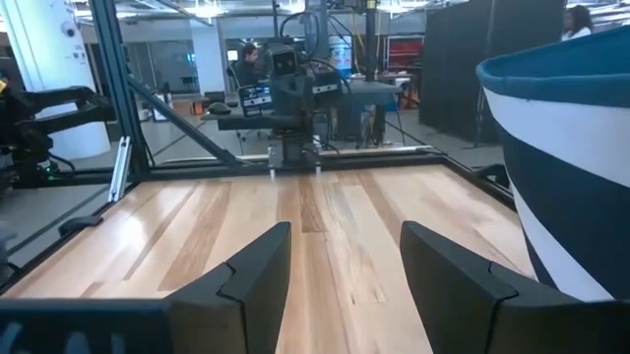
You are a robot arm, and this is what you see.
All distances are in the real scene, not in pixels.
the point at x=455, y=292–the point at x=1, y=128 distance: 88.6 centimeters.
the point at x=325, y=244 range from camera: 46.1 centimeters.
lens-to-point at x=303, y=66 distance: 59.4 centimeters.
how much farther the point at x=419, y=15 is than the point at x=455, y=292: 366.9 centimeters.
the point at x=325, y=244 → the point at x=419, y=15 length: 404.5 centimeters.
